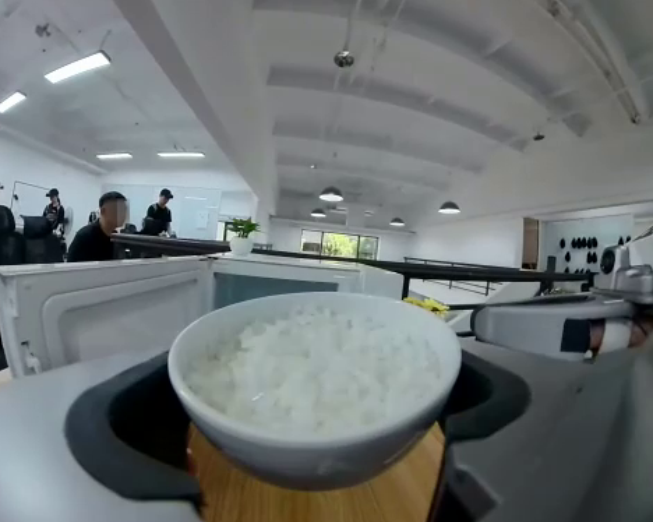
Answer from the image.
> Along the viewing direction, how far away is point 316,144? (Unit: meters) Leave out the unit.
4.26
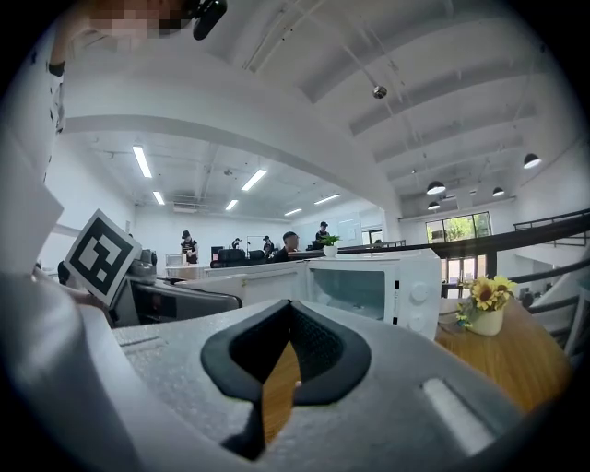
> Along the viewing direction, how far away is point 265,114? (Unit: meters) Leave out the unit.
1.39
